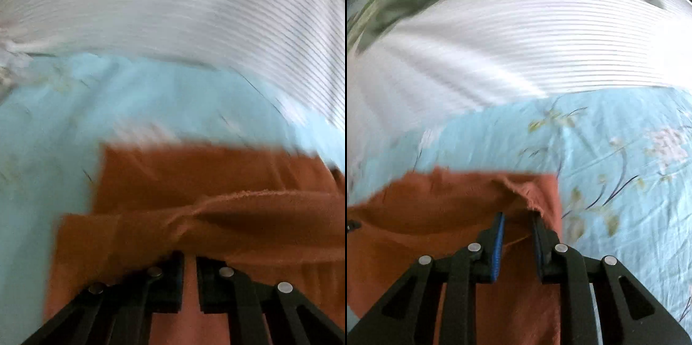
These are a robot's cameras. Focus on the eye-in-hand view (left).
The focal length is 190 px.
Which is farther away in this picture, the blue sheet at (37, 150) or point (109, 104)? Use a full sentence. Of the blue sheet at (37, 150) and point (109, 104), the one farther from the camera is point (109, 104).
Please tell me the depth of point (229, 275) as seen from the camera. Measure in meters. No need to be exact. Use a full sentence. Point (229, 275) has a depth from the camera of 0.07 m.
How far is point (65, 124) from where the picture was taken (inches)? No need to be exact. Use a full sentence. The estimated depth of point (65, 124) from the camera is 7 in.
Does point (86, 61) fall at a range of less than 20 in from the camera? yes
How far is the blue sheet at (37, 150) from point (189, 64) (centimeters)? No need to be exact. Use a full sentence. distance from the blue sheet at (37, 150) to point (189, 64) is roughly 24 cm
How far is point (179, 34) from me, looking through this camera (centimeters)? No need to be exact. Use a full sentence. The z-distance from the camera to point (179, 34) is 24 cm.
